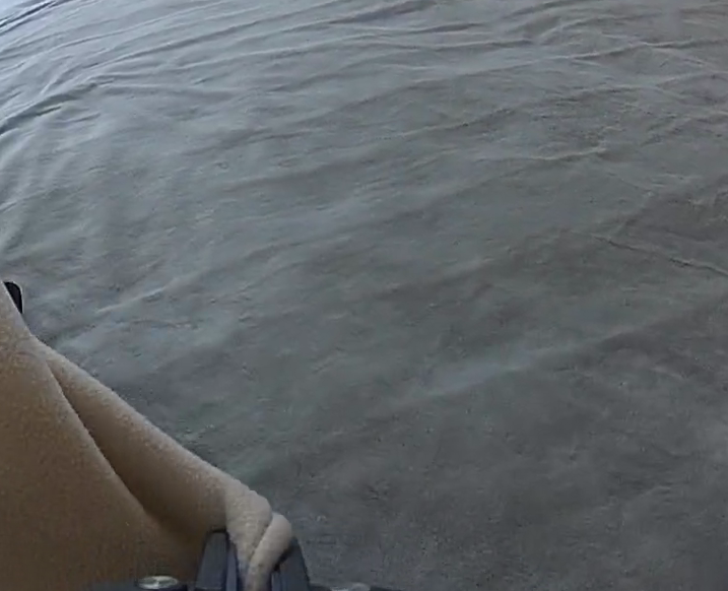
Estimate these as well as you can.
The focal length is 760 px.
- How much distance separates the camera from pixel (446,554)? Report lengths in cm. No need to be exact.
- 18 cm
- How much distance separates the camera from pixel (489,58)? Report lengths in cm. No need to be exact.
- 48 cm
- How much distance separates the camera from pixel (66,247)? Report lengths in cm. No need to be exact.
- 33 cm
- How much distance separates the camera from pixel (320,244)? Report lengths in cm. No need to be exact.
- 31 cm
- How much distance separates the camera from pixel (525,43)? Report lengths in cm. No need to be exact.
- 50 cm
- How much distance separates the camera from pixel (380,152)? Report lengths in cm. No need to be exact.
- 38 cm
